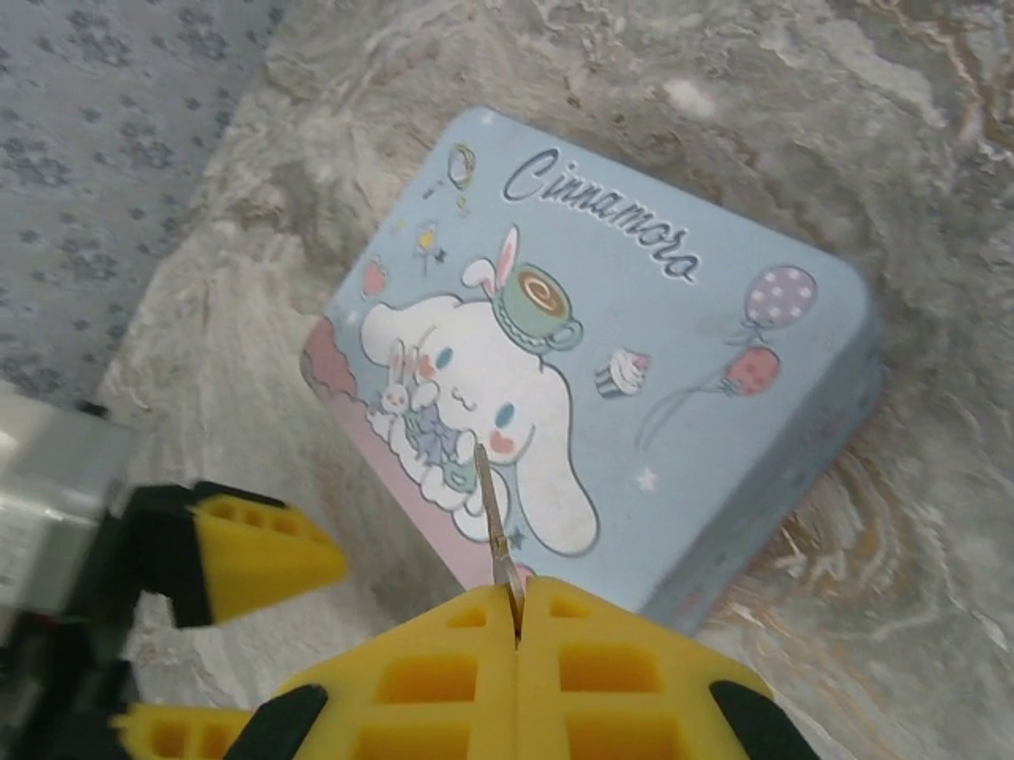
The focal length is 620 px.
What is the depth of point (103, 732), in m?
0.162
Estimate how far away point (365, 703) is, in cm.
6.1
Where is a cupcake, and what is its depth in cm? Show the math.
Pixel: (621, 379)
Edges: (615, 397), (627, 352)
Apparent span = √((627 − 615)² + (397 − 352)²) = 47 px
True span ≈ 1.3 cm
Depth = focal length × true span / apparent span = 620 × 1.3 / 47 = 17.1 cm
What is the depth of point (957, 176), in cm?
20.6
